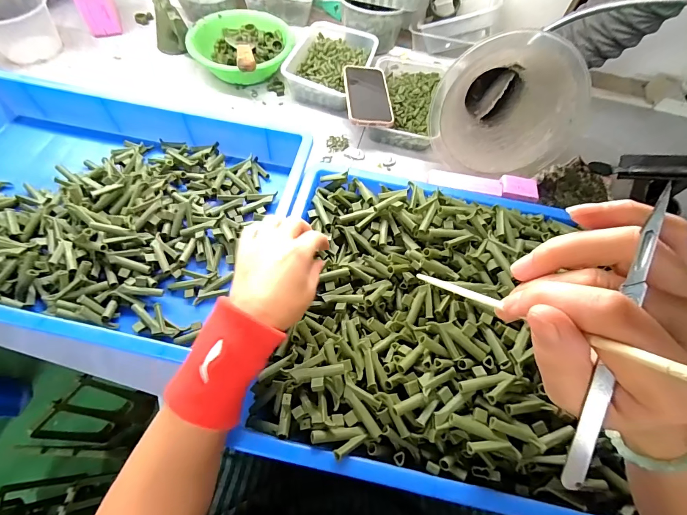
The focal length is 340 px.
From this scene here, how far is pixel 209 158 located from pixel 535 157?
0.545 metres

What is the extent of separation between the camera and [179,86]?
693 millimetres

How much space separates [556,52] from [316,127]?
394 millimetres

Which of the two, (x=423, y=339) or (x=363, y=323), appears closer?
(x=423, y=339)

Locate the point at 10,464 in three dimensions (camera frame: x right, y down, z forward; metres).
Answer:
(-1.040, 0.648, 1.056)

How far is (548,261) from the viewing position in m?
0.166

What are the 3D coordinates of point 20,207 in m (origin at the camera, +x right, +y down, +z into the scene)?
(-0.472, -0.073, 0.494)

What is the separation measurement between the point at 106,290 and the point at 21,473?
3.791 feet

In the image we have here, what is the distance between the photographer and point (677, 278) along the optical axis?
0.146 m

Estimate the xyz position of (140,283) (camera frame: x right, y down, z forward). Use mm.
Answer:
(-265, 34, 442)

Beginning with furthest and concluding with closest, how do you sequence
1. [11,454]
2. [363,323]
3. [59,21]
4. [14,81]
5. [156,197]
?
[11,454]
[59,21]
[14,81]
[156,197]
[363,323]

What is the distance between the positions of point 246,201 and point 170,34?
448 mm

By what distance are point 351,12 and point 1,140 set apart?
70.5 centimetres

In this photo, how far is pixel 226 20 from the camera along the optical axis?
71.8 cm

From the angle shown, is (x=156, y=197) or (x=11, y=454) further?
(x=11, y=454)

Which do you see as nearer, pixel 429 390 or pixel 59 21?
pixel 429 390

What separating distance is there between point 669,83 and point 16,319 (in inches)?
49.54

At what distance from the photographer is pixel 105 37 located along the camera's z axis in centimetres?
75.3

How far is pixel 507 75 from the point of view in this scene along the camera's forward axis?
23.63 inches

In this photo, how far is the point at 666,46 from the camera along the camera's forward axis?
848 millimetres

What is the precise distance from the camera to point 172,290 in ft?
1.505

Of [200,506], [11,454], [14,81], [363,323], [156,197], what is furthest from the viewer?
[11,454]

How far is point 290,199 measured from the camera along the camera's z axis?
0.466 meters
